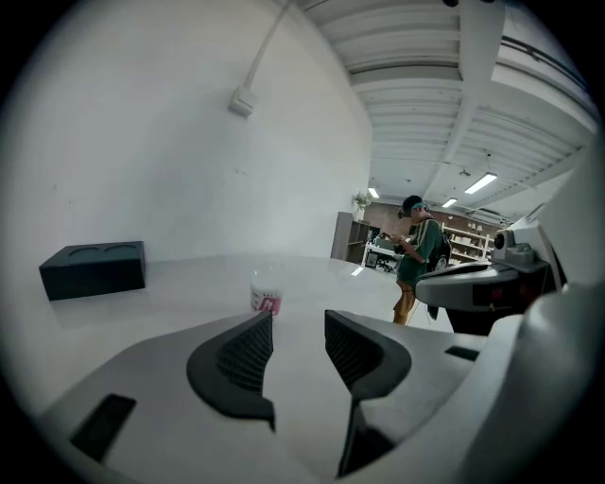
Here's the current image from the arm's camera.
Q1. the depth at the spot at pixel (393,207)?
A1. Approx. 365.1 cm.

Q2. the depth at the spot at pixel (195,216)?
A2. Approx. 37.5 cm.

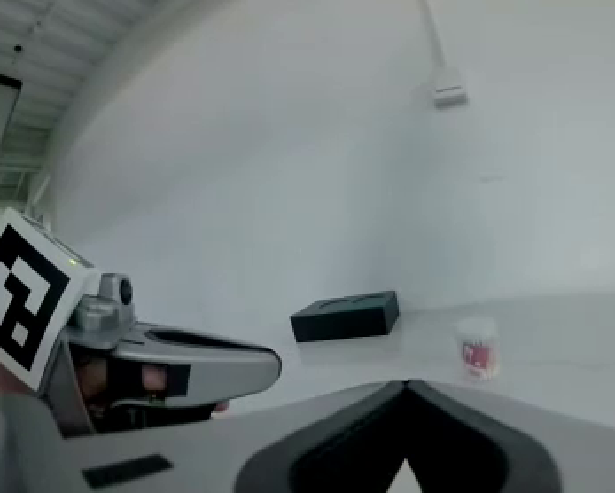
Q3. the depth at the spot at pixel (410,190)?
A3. Approx. 62.9 cm.

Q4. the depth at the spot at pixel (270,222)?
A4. Approx. 85.0 cm.

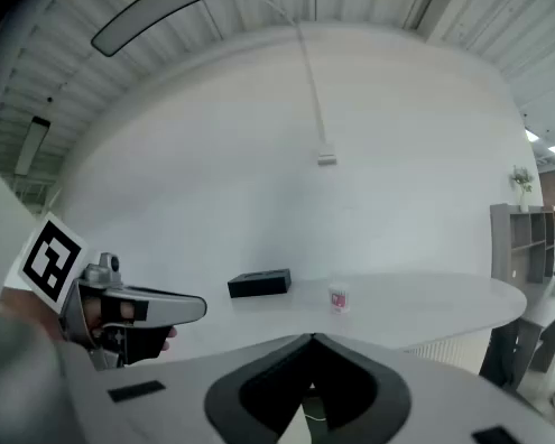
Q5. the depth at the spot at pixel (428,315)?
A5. Approx. 24.5 cm.

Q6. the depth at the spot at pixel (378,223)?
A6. Approx. 67.3 cm.

